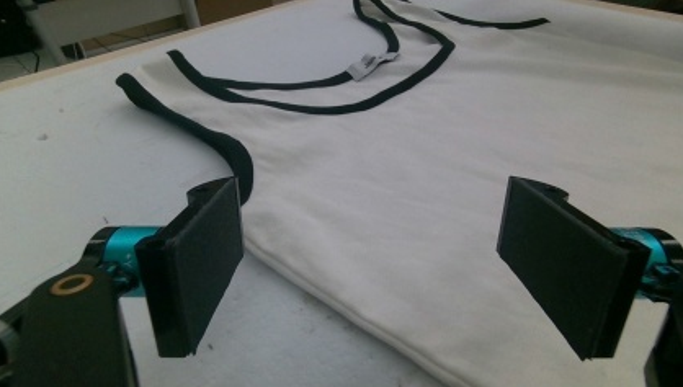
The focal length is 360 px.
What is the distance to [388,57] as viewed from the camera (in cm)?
30.5

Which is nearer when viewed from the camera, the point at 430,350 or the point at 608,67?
the point at 430,350

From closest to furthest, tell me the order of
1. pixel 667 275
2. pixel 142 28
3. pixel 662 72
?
1. pixel 667 275
2. pixel 662 72
3. pixel 142 28

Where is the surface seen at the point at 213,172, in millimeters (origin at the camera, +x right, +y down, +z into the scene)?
(-69, -11, 192)

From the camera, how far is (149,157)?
0.661 ft

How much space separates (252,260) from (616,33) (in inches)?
15.97

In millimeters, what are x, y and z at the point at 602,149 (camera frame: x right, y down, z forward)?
(152, -26, 206)

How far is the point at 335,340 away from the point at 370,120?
5.79 inches

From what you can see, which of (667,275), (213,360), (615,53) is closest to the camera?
(667,275)

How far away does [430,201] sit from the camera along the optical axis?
0.175m

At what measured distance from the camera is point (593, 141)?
8.36 inches

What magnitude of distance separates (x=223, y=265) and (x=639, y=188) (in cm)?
20.6

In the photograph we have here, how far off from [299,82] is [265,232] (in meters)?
0.152

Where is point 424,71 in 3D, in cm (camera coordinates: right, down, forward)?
(6.6, -9.8, 28.3)

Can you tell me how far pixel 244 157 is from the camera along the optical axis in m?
0.188

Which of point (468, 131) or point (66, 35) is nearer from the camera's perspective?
point (468, 131)

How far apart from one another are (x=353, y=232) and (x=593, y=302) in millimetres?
101

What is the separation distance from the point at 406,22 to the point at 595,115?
20.1 centimetres

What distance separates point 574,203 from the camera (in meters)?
0.173

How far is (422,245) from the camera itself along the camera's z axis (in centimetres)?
15.4

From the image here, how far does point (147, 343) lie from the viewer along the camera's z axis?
12.1cm

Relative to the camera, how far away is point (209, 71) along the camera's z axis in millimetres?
287

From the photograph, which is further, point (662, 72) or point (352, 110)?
point (662, 72)
